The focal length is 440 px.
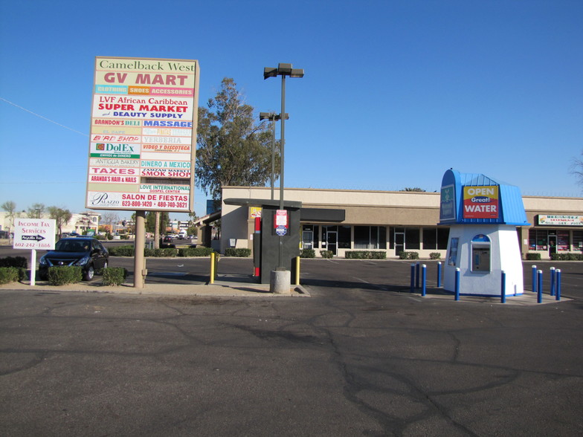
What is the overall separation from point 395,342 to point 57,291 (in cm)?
1046

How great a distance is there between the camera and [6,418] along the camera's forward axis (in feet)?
14.5

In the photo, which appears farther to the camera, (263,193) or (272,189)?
(263,193)

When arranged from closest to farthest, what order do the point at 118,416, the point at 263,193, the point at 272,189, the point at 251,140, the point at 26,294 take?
the point at 118,416, the point at 26,294, the point at 272,189, the point at 263,193, the point at 251,140

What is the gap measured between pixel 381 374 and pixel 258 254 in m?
11.1

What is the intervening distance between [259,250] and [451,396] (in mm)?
11871

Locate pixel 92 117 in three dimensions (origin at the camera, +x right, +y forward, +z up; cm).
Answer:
(-642, 1429, 328)

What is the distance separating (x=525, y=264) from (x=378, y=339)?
3187 cm

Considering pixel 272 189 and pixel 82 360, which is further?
pixel 272 189

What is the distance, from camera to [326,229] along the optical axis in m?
38.7

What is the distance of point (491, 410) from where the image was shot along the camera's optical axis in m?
4.91

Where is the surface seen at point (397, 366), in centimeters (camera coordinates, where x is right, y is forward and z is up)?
(157, 654, -218)

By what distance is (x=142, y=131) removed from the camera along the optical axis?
14.4m

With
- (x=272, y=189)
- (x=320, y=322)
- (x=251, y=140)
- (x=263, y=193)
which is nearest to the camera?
(x=320, y=322)

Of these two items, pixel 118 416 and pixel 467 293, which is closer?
pixel 118 416

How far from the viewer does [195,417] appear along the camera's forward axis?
456 centimetres

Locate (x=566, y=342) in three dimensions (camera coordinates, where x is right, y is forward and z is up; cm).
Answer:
(515, 830, -232)

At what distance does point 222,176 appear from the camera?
2019 inches

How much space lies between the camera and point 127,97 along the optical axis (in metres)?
14.5

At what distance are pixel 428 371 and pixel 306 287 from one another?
1008 centimetres

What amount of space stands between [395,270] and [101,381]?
2211 cm

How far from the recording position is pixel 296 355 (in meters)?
6.98

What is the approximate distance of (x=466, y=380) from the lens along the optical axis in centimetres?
595
